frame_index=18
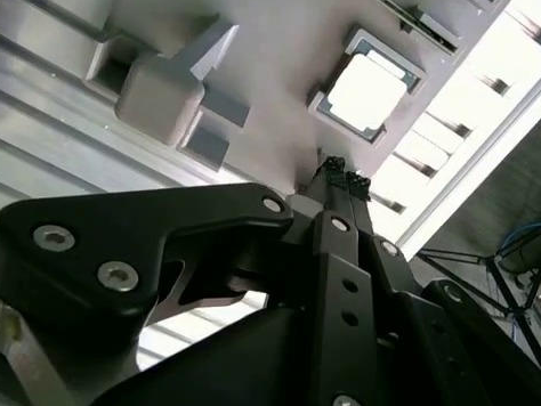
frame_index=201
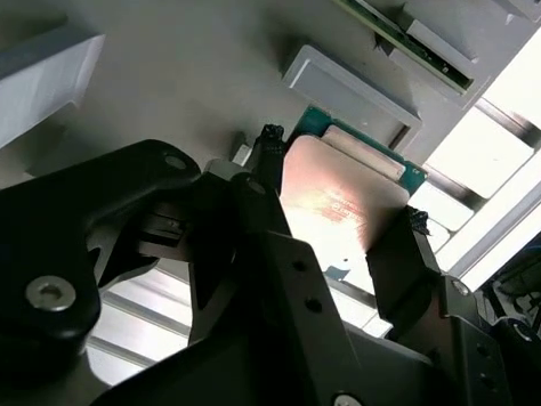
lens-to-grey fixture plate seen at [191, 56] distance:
186 mm
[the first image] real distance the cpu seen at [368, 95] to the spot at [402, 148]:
63 mm
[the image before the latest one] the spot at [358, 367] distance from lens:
71 mm
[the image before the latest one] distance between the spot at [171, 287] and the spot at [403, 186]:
293 mm
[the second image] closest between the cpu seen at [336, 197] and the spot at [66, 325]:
the spot at [66, 325]
